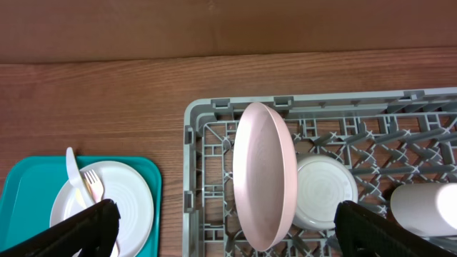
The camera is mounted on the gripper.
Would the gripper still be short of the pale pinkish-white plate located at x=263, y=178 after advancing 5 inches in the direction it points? Yes.
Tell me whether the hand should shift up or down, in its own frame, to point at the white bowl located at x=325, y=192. Down.
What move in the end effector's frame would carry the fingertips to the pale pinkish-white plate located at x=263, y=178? 2.0 inches right, 5.2 inches down, 7.9 inches forward.
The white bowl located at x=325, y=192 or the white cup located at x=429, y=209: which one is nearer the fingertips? The white bowl.
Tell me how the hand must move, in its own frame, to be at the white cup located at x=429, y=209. 10.0 inches right, 5.6 inches down, 5.9 inches forward.
